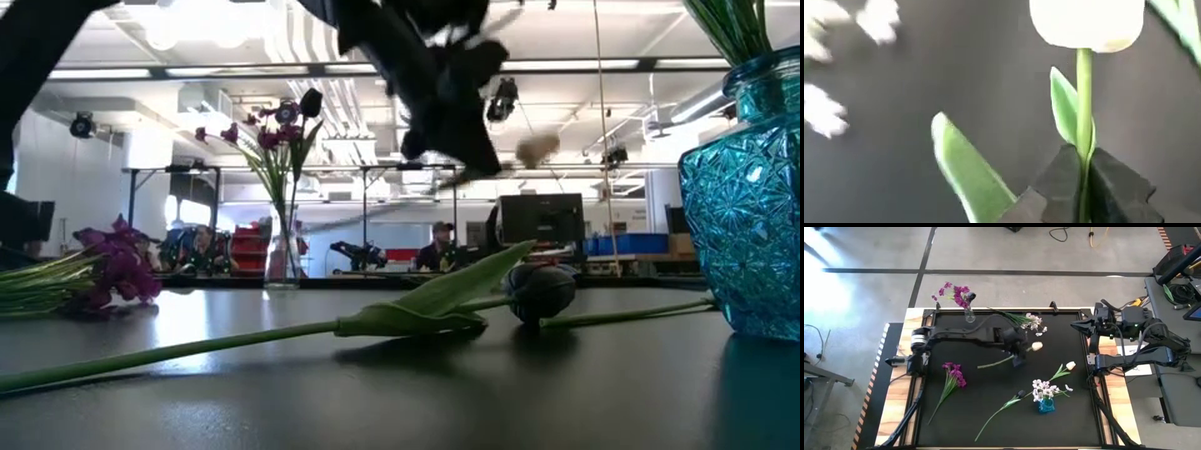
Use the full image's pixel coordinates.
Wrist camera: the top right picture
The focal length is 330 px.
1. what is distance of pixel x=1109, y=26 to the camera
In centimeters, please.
About 8.5 centimeters from the camera.
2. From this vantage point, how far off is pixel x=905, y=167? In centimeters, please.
Pixel x=905, y=167 sits about 24.1 centimeters away.
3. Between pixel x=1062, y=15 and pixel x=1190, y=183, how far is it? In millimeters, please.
I'd say 199 millimeters.
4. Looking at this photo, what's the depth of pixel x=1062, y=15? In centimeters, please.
8.9 centimeters or so.
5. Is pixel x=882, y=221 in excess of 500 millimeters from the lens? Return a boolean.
false
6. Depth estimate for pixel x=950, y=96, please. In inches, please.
Approximately 10.1 inches.
